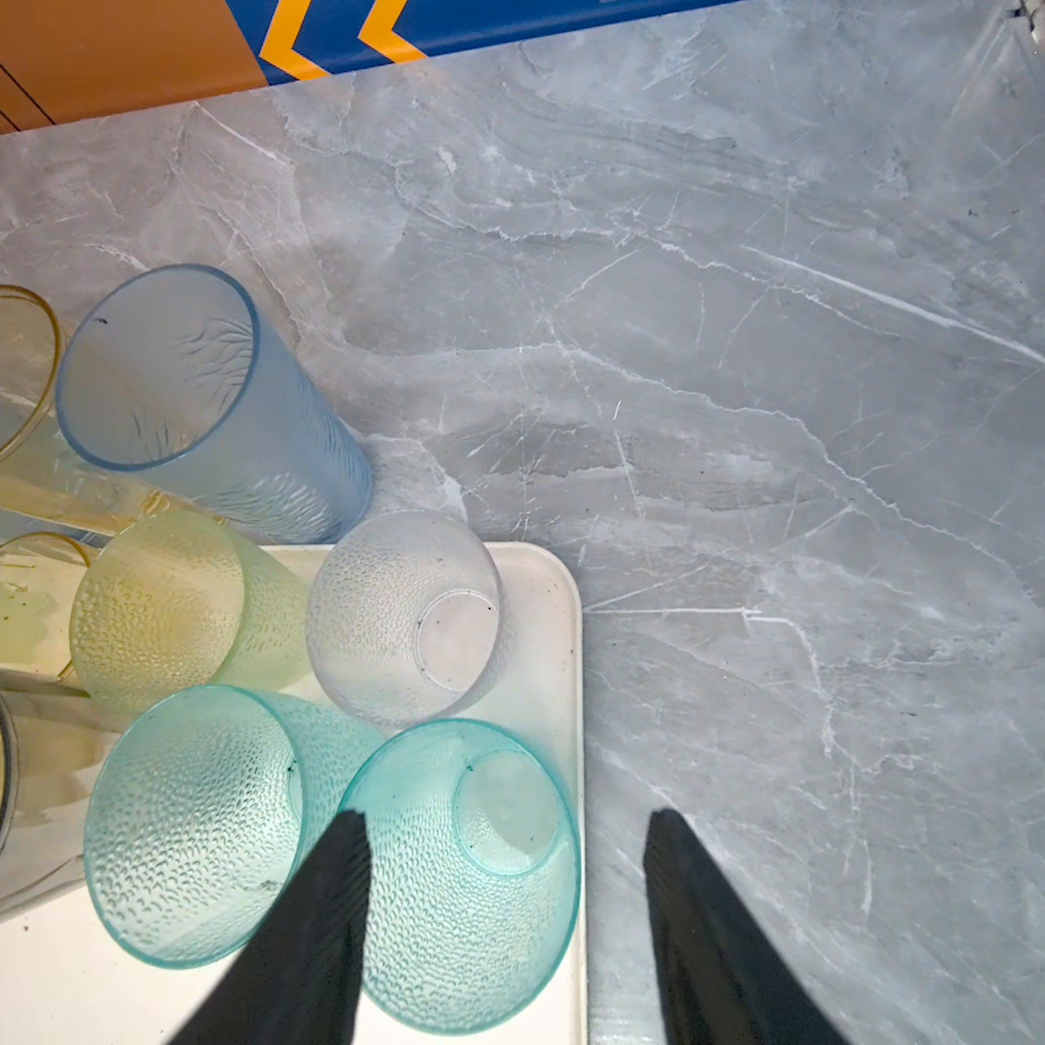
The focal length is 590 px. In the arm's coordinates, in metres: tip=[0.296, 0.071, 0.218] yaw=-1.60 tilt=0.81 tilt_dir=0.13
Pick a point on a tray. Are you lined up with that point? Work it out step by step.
Tray: at (34, 981)
Going straight down, the gripper lands at: (576, 761)
Gap right in the picture ≈ -0.272 m
Gap up in the picture ≈ -0.098 m
Picture right, in the arm's axes = (cos(yaw), sin(yaw)) = (cos(-1.60), sin(-1.60)) = (-0.029, -1.000)
Picture up, in the arm's axes = (-sin(yaw), cos(yaw)) = (1.000, -0.029)
Move = gap right × picture right + gap up × picture up = -0.272 × (-0.029, -1.000) + (-0.098) × (1.000, -0.029) = (-0.090, 0.275) m
Target = tip + move = (0.296, 0.071) + (-0.090, 0.275) = (0.206, 0.346) m
Length of the move = √((-0.090)² + 0.275²) = 0.289 m
Lined up (within 0.02 m)? 0.289 ≥ 0.02, so no
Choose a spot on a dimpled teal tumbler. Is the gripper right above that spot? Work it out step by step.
Dimpled teal tumbler: at (225, 774)
Going straight down, the gripper lands at: (576, 761)
Gap right in the picture ≈ -0.151 m
Gap up in the picture ≈ -0.003 m
Picture right, in the arm's axes = (cos(yaw), sin(yaw)) = (cos(-1.60), sin(-1.60)) = (-0.029, -1.000)
Picture up, in the arm's axes = (-sin(yaw), cos(yaw)) = (1.000, -0.029)
Move = gap right × picture right + gap up × picture up = -0.151 × (-0.029, -1.000) + (-0.003) × (1.000, -0.029) = (0.001, 0.151) m
Target = tip + move = (0.296, 0.071) + (0.001, 0.151) = (0.297, 0.222) m
Length of the move = √(0.001² + 0.151²) = 0.151 m
Lined up (within 0.02 m)? 0.151 ≥ 0.02, so no
